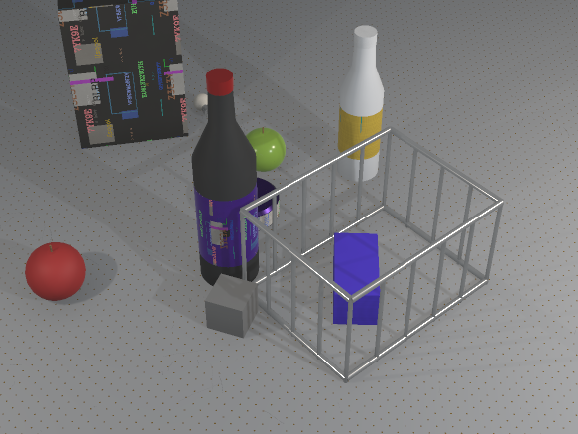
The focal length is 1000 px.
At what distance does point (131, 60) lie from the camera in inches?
55.32

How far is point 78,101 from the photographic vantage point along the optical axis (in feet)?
4.703

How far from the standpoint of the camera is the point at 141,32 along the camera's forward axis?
1379 mm

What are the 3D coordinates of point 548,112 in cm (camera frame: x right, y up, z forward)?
(40.8, 16.3, 156.1)

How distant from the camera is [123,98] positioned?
1.445m

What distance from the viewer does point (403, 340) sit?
1204 millimetres

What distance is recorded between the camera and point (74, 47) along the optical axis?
1.374 metres

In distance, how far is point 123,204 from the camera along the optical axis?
1399 mm

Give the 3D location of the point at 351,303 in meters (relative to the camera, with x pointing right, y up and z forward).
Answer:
(0.067, -0.093, 1.073)

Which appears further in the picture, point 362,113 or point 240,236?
point 362,113

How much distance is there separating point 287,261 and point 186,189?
0.211 metres

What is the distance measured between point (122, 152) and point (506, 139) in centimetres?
57.8

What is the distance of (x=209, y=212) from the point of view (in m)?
1.193

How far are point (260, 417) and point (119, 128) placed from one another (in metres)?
0.545

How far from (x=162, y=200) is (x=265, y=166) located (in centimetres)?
15.3

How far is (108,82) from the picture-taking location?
1.422m

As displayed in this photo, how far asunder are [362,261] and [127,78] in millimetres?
448

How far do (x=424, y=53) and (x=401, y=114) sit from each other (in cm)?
18.3

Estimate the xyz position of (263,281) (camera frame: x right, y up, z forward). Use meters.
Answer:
(-0.033, -0.083, 1.280)
